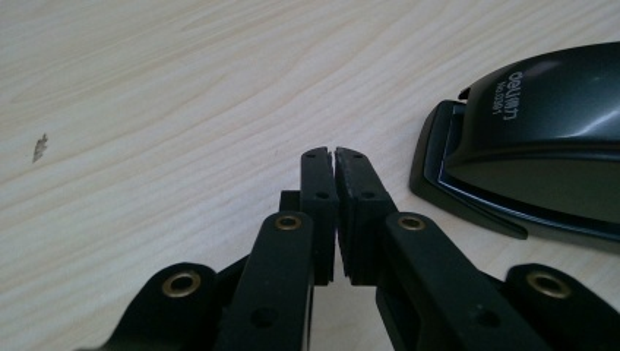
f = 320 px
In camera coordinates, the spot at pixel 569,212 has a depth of 11.1 cm.
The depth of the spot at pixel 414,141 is 15.4 cm.
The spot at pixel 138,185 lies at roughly 14.8 cm from the camera.
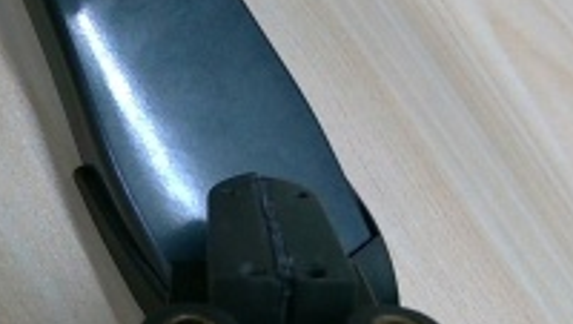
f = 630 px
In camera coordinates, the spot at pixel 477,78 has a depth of 18.4 cm.
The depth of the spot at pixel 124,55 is 11.8 cm.
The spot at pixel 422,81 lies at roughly 17.4 cm from the camera.
